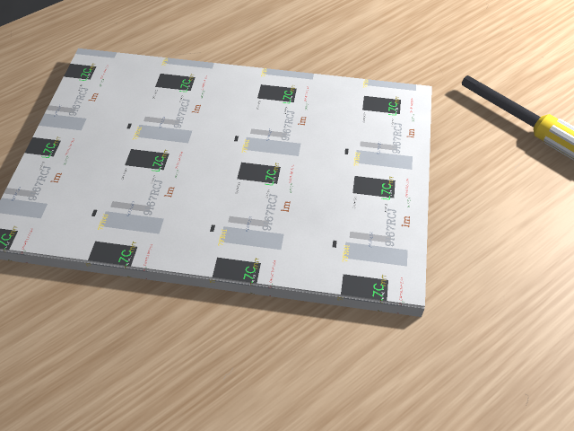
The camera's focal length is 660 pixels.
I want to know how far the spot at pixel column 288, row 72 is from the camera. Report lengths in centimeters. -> around 44.6 cm
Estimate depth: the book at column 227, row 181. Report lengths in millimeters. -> around 390 mm
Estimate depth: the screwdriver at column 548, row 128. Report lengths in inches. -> around 16.2 in
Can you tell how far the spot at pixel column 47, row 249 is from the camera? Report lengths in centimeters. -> around 36.1 cm
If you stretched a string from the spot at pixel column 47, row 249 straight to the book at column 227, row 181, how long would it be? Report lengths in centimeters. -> around 10.7 cm
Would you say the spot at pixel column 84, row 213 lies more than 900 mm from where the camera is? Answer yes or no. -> no
